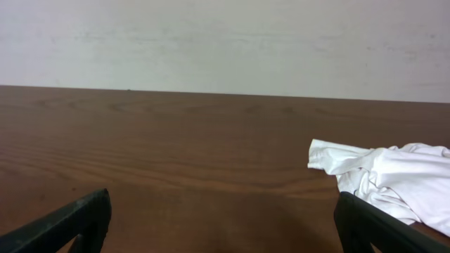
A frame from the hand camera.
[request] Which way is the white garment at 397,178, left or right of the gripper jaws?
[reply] Right.
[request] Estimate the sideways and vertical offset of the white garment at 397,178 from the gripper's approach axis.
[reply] 9.0 in right and 4.6 in down.
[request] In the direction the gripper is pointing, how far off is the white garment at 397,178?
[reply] 6.8 in.
